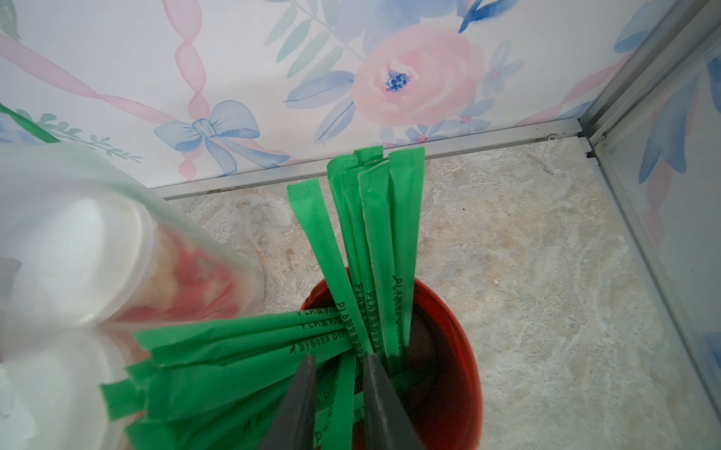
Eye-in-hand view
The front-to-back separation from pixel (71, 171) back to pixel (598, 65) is 0.126 metres.
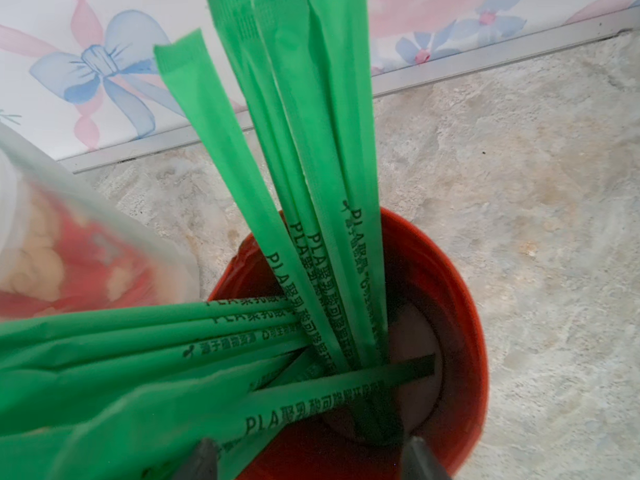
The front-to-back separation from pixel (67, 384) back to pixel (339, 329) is 0.063 metres.
